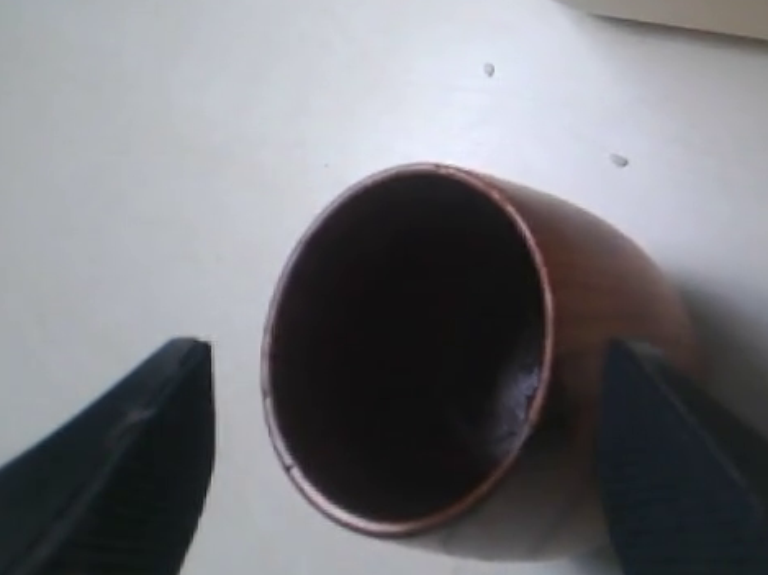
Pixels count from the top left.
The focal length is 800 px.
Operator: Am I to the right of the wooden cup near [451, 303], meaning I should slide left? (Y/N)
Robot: N
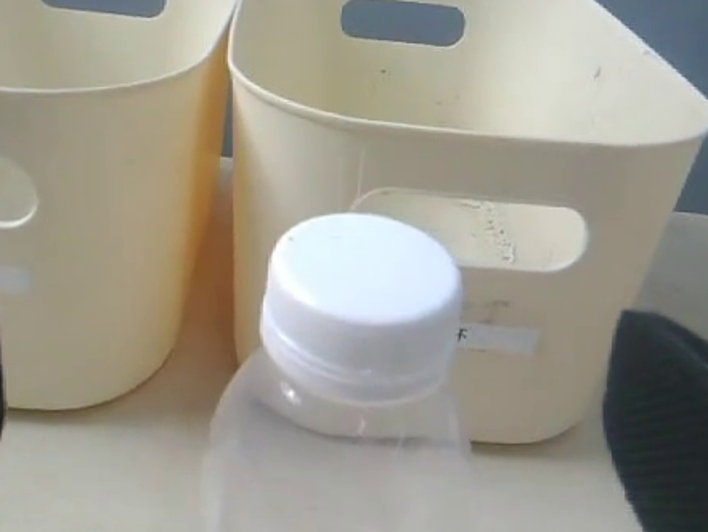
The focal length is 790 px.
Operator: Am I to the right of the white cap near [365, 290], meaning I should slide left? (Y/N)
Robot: N
